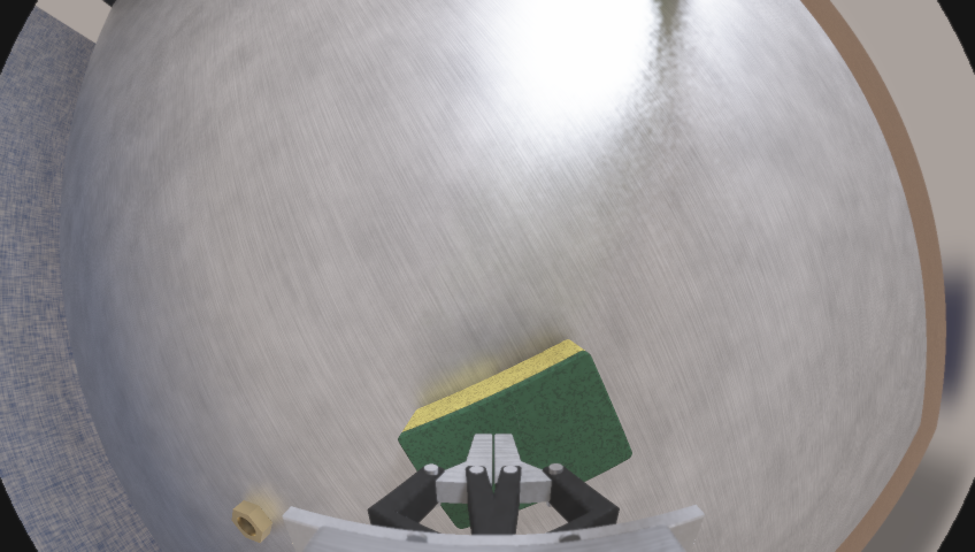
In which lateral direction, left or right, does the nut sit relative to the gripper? Left
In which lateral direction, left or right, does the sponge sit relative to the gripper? Right
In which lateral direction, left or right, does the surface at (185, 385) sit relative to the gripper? Left
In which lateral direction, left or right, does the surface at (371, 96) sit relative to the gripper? Left
